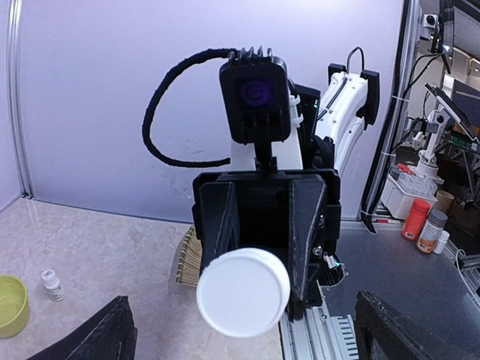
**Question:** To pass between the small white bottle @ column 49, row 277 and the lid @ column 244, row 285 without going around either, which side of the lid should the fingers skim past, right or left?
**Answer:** Left.

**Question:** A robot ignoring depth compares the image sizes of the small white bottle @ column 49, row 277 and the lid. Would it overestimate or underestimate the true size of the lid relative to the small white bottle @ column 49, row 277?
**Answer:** Overestimate.

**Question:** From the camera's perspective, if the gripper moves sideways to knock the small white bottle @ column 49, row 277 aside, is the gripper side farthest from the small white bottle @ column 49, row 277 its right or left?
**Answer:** Right.

